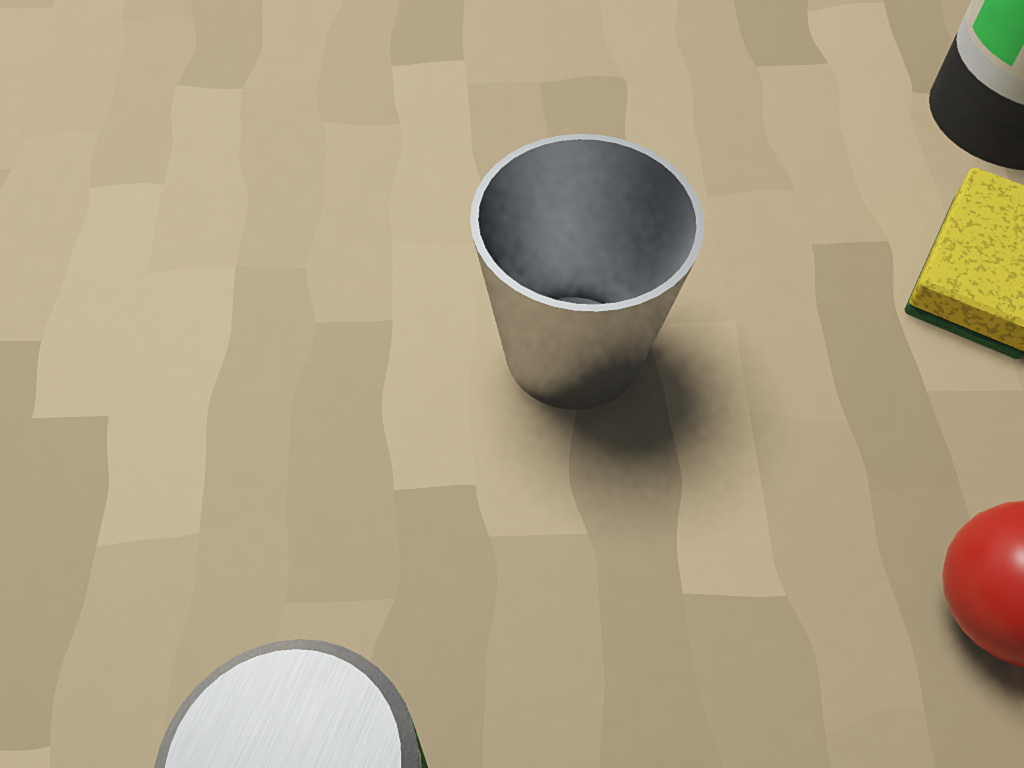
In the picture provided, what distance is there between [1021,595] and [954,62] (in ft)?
0.983

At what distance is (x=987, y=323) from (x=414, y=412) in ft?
0.857

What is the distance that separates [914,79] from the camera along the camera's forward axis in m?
0.555

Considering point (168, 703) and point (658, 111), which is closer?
point (168, 703)

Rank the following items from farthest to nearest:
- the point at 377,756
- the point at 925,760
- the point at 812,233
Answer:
1. the point at 812,233
2. the point at 925,760
3. the point at 377,756

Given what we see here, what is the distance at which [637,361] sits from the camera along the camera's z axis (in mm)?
414

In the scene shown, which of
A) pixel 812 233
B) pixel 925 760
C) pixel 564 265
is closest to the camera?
pixel 925 760

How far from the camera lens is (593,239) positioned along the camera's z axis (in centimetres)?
43.9

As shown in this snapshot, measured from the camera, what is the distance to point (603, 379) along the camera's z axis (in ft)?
1.352

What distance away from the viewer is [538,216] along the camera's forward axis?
42.4 centimetres

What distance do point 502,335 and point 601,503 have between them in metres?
0.082

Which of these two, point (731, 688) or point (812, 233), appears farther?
point (812, 233)

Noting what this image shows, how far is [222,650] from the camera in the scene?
14.98 inches

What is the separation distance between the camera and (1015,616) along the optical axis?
1.127ft

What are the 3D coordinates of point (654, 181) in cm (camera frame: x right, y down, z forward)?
(5.8, -8.2, 40.0)

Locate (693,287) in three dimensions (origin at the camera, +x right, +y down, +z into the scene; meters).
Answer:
(0.088, -0.047, 0.476)

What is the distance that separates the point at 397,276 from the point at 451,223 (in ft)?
0.138

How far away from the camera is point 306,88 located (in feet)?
1.800

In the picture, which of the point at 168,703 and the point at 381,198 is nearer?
the point at 168,703

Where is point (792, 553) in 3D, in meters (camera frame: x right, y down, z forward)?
(0.115, 0.069, 0.403)

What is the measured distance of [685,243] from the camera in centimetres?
38.8

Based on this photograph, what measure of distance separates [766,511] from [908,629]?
70 millimetres
